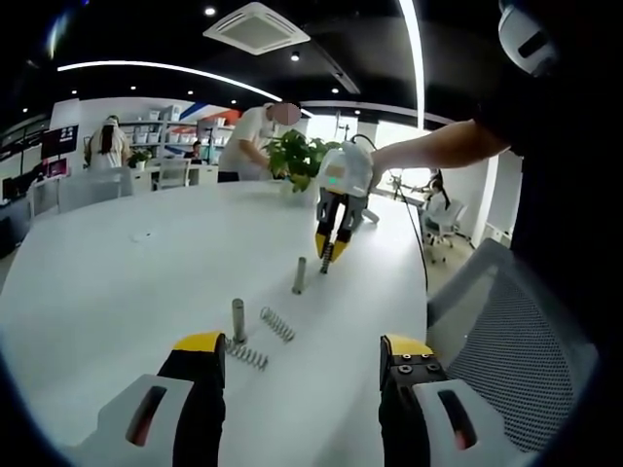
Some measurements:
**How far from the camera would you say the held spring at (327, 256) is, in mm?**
approximately 371 mm

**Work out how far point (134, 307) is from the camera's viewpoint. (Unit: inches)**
approximately 8 in

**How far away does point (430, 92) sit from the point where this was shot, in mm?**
approximately 2674 mm

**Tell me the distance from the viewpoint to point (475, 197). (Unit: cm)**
approximately 362 cm

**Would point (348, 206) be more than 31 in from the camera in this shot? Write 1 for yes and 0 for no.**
0

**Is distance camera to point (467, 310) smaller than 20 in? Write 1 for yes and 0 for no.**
1

